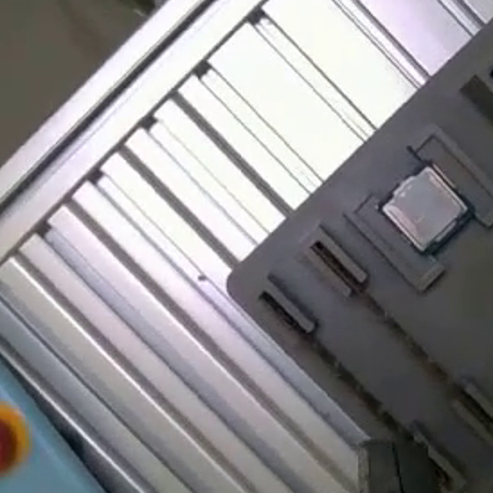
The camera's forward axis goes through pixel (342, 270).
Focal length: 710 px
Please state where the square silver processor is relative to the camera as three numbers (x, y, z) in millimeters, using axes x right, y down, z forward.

(40, -31, 358)

